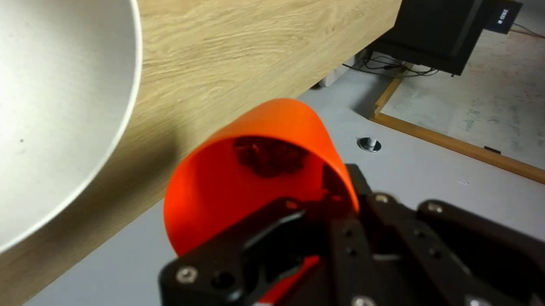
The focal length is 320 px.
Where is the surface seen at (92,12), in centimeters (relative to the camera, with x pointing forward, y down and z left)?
(14.5, -6.3, 8.0)

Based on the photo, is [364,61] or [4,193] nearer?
[4,193]

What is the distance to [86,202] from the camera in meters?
0.241

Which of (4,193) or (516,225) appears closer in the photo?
(4,193)

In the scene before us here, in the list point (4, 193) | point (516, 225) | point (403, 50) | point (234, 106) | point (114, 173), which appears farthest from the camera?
point (403, 50)

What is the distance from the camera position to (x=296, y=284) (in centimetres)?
8.7

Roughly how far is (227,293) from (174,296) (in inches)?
0.56

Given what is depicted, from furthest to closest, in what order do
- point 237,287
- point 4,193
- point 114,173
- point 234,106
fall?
point 234,106, point 114,173, point 4,193, point 237,287

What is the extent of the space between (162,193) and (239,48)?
0.167 m

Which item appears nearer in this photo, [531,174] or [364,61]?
[531,174]

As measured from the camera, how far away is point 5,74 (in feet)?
0.493

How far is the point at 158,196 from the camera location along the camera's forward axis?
311 mm

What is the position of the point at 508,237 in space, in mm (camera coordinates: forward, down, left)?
(102, 27, -75)

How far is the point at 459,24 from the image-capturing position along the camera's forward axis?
1143mm

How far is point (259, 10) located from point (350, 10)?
1.033 feet

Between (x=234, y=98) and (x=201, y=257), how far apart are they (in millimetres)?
288

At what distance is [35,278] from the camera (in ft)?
0.742

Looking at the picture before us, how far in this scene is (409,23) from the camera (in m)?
1.208

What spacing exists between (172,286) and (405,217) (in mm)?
76

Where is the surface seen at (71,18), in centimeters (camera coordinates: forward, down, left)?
(14.9, -6.2, 9.2)

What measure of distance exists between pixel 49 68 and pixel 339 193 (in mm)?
149

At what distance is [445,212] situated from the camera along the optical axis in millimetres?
115

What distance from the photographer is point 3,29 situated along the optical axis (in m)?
0.149
